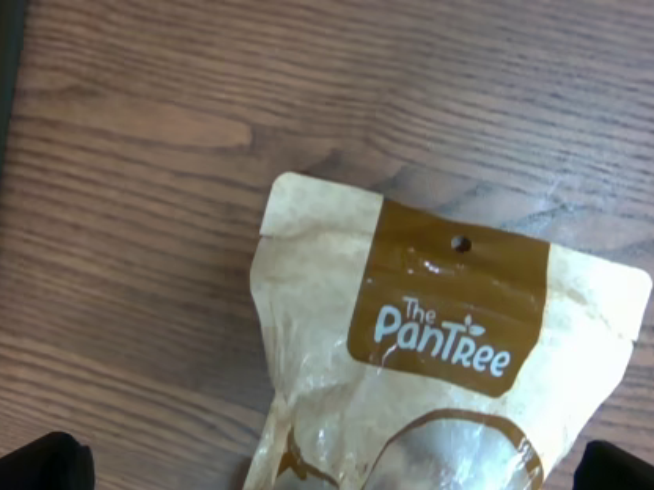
Relative to the jaws, the side-to-side position of the packet is 46 mm to the right.
The distance from the camera to the packet is 184 mm.
